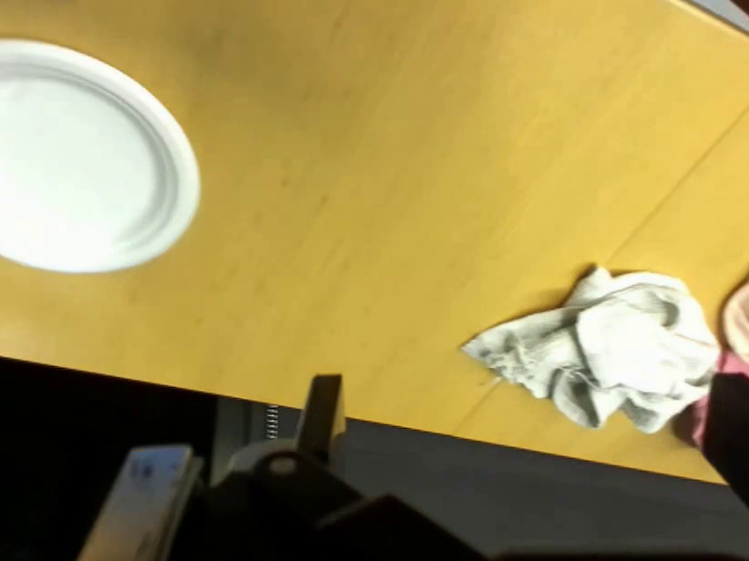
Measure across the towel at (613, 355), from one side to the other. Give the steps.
Real size ≈ 17.0 cm
Opposite edges: (542, 397), (699, 307)
Apparent size = √((699 − 542)² + (397 − 307)²) = 181 px
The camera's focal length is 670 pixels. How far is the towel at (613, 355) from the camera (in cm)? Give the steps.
Distance = focal length × real size ÷ apparent size = 670 × 17.0 ÷ 181 = 62.9 cm
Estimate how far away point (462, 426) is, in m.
0.708
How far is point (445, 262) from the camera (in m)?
0.535
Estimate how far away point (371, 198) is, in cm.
48.0
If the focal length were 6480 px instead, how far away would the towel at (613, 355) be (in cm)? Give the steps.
Distance = focal length × real size ÷ apparent size = 6480 × 17.0 ÷ 181 = 608.6 cm
